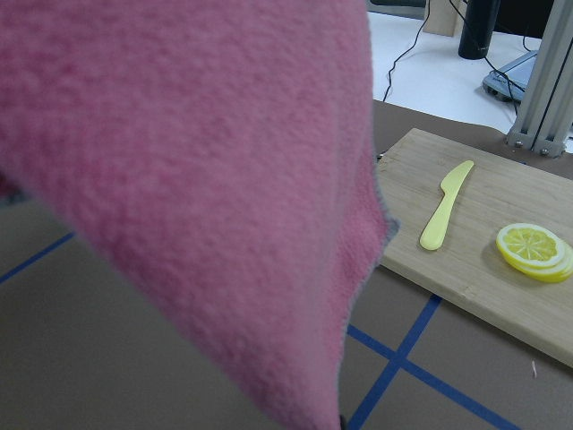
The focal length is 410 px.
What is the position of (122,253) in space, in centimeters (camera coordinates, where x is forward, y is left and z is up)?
(6.2, 2.5, -0.6)

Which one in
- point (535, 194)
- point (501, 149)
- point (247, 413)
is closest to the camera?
point (247, 413)

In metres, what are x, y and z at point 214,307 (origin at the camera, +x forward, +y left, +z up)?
(0.070, 0.012, -0.016)

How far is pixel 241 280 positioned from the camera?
0.07 meters

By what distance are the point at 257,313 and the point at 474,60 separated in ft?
3.79

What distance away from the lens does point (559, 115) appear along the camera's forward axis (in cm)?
51.5

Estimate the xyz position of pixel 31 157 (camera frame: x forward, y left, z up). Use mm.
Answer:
(74, 46, 10)

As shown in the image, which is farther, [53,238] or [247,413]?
[53,238]

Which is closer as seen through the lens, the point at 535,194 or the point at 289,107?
the point at 289,107

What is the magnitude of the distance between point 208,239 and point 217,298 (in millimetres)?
11

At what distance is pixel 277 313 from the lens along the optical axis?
0.08m

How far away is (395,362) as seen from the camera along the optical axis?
36.0 cm

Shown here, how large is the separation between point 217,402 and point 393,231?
23.9cm

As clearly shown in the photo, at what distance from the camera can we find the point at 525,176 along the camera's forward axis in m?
0.51

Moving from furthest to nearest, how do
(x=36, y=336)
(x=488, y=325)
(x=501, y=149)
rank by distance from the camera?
(x=501, y=149) → (x=36, y=336) → (x=488, y=325)

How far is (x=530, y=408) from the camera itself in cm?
32.3

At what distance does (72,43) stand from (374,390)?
341 mm

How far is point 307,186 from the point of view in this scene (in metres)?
0.08

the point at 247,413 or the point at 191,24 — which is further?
the point at 247,413

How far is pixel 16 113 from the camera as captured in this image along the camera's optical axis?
73mm

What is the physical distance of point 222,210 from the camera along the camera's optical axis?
0.220 ft

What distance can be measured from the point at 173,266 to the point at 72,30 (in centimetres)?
4.8

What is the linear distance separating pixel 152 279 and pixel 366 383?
325 mm
